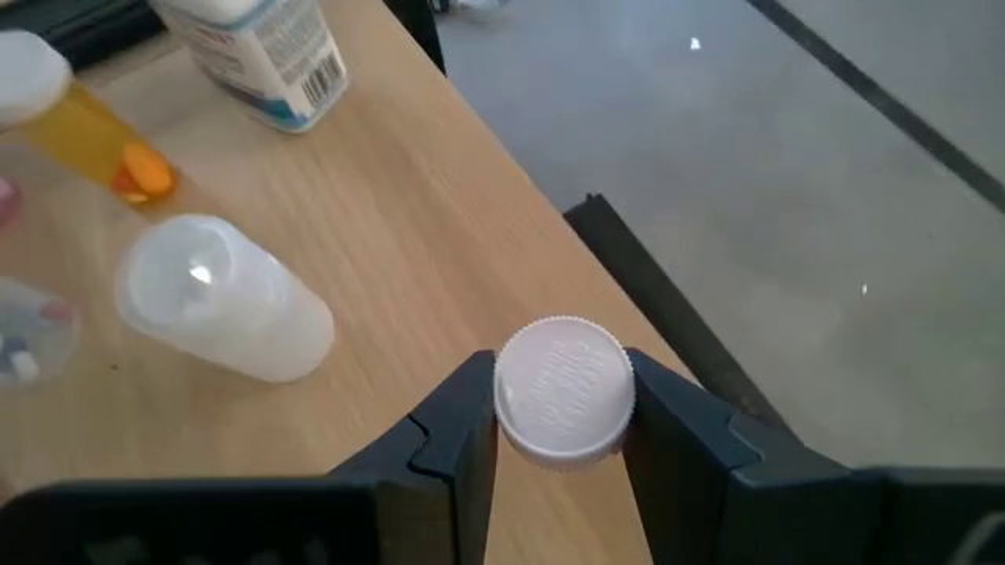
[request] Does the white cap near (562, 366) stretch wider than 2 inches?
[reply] Nope
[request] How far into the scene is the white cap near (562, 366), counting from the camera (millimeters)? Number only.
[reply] 90
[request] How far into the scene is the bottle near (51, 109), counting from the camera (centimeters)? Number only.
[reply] 14.5
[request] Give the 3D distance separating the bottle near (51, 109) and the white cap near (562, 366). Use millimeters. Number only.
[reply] 165
